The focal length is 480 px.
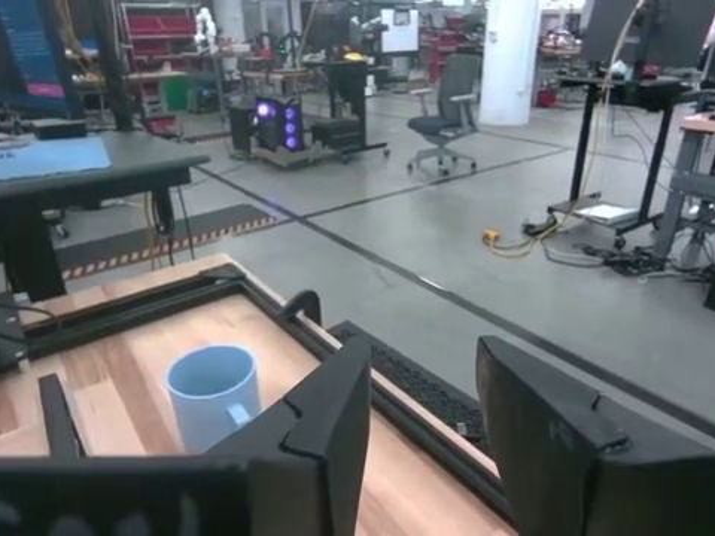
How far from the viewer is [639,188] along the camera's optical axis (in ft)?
11.809

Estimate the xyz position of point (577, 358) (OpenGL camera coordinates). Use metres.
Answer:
(0.910, -0.373, -1.955)

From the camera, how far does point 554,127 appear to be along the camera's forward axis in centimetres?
578.4

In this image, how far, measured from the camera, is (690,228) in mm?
2758

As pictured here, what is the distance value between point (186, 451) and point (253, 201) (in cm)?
356.1

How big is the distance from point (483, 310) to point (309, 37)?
3.482 m

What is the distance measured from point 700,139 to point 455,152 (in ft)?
8.219

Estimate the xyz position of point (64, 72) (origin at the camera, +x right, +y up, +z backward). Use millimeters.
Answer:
(-477, 320, -802)

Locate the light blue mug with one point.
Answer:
(212, 395)

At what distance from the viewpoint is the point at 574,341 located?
6.769ft

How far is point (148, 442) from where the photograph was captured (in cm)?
51.9

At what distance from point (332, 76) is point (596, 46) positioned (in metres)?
2.509

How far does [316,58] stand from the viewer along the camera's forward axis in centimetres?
460.7

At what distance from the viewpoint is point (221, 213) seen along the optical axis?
3701mm

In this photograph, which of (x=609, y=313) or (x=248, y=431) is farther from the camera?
(x=609, y=313)

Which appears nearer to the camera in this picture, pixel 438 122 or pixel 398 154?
pixel 438 122

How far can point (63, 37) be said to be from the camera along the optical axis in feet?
2.595

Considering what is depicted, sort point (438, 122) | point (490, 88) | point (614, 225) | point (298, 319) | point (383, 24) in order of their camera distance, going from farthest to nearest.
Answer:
point (490, 88)
point (383, 24)
point (438, 122)
point (614, 225)
point (298, 319)
